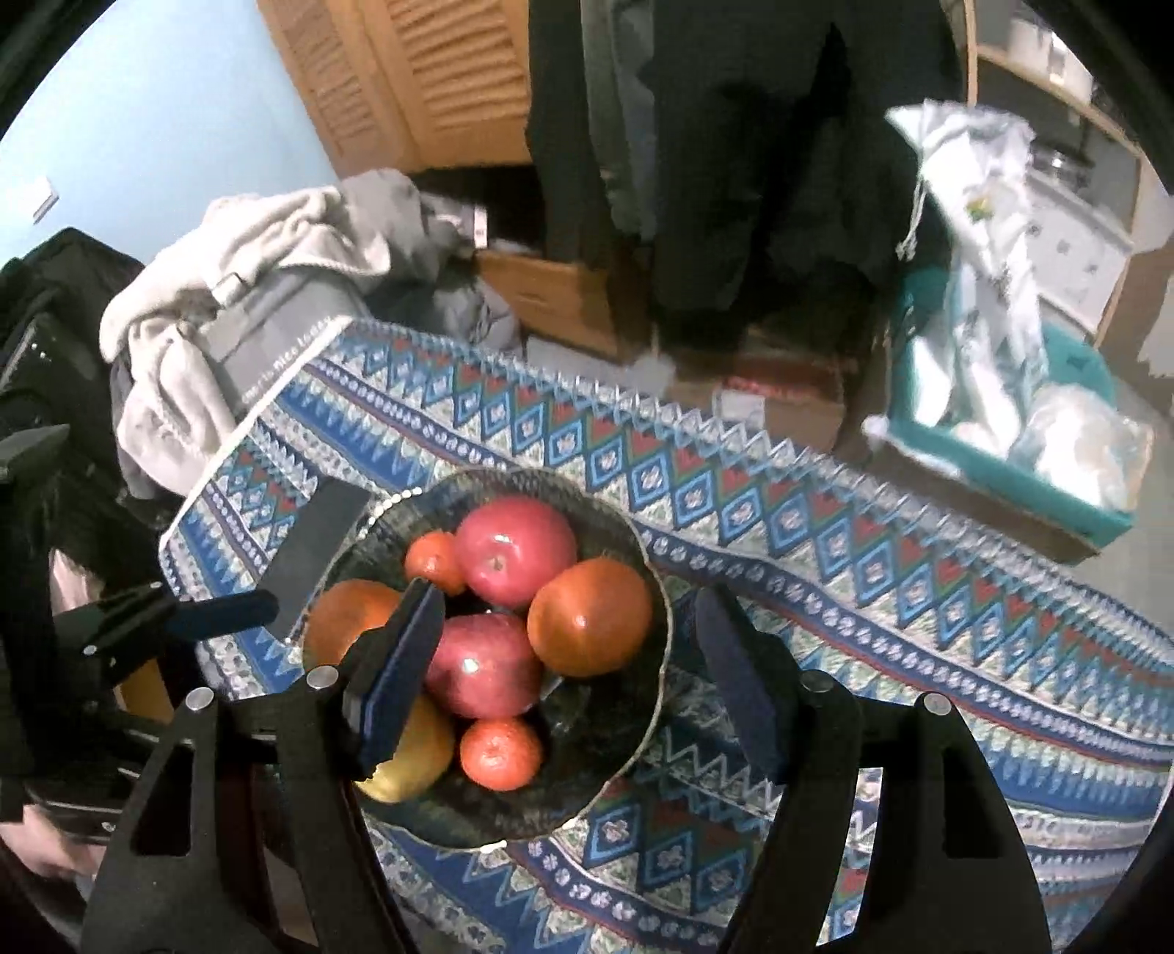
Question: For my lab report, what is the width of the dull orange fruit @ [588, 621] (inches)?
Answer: 2.6 inches, roughly.

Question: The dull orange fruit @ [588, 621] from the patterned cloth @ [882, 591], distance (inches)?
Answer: Somewhere around 7.4 inches.

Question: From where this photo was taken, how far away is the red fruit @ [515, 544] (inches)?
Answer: Somewhere near 10.1 inches.

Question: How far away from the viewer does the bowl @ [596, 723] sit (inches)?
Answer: 9.2 inches, roughly.

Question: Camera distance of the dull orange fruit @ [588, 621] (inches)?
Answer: Approximately 8.3 inches.

